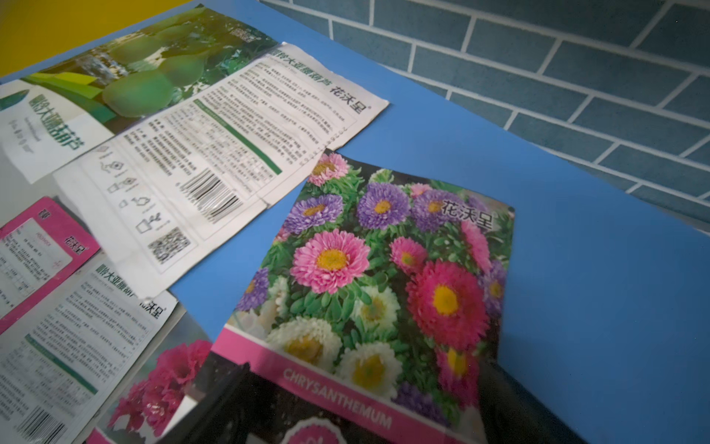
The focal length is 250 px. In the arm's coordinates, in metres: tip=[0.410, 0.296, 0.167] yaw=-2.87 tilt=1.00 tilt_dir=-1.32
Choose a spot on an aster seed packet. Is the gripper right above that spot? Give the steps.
Aster seed packet: pixel (363, 324)
Going straight down, the gripper lands at: (360, 372)
Gap right in the image ≈ 0.001 m
Gap up in the image ≈ 0.016 m
Image right, in the arm's axes = (cos(yaw), sin(yaw)) = (cos(-2.87), sin(-2.87)) = (-0.963, -0.268)
Image up, in the arm's axes = (-sin(yaw), cos(yaw)) = (0.268, -0.963)
Move = gap right × image right + gap up × image up = 0.001 × (-0.963, -0.268) + 0.016 × (0.268, -0.963) = (0.003, -0.016) m
Goal = tip + move = (0.410, 0.296) + (0.003, -0.016) = (0.413, 0.280) m
Distance to move = √(0.003² + (-0.016)²) = 0.016 m
Lined up (within 0.02 m)? 0.016 < 0.02, so yes
